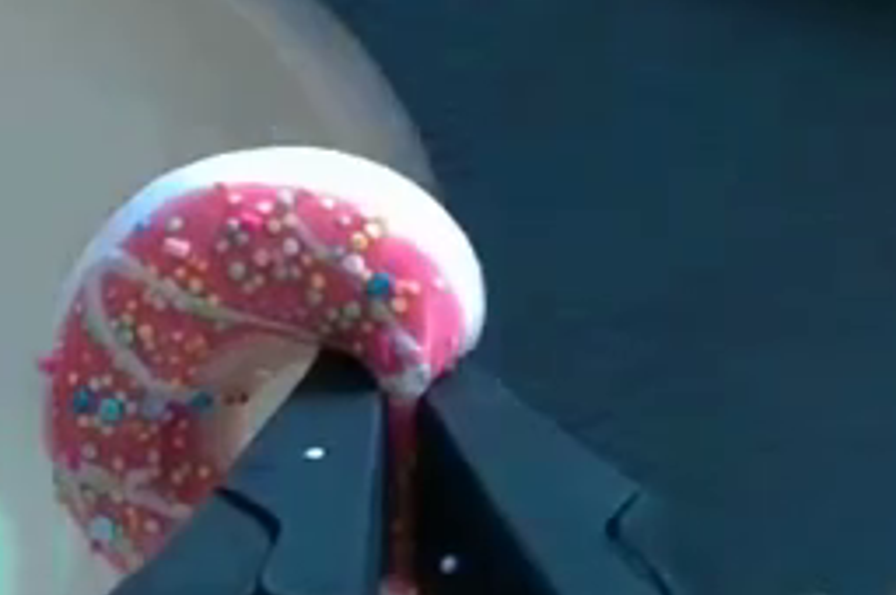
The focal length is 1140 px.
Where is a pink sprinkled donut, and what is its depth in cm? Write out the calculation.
Pixel: (250, 344)
Endpoints: (48, 434), (433, 198)
Size in pixels = sqrt((433 - 48)**2 + (434 - 198)**2) = 452 px
Actual size ~ 4.3 cm
Depth = focal length * actual size / size in pixels = 1140 * 4.3 / 452 = 10.8 cm
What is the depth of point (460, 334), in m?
0.101
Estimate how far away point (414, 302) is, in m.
0.098
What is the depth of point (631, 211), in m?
0.209
